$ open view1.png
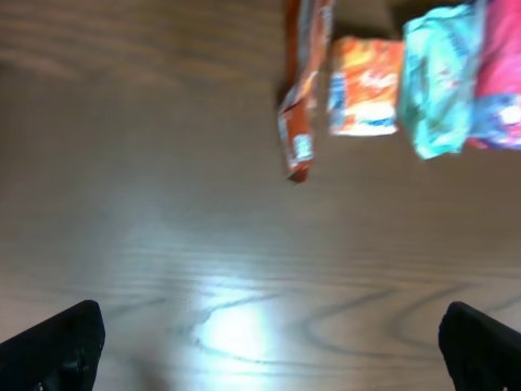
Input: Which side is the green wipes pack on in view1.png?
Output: right
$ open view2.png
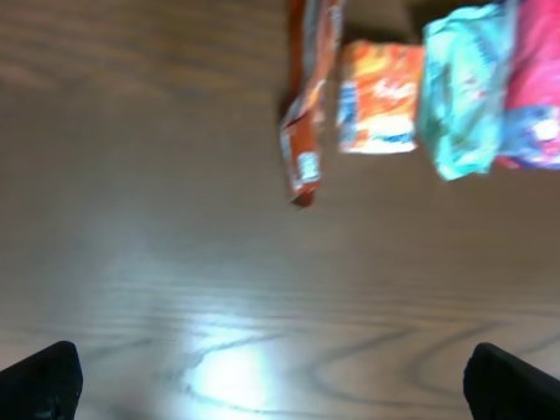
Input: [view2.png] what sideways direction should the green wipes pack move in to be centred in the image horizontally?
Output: left
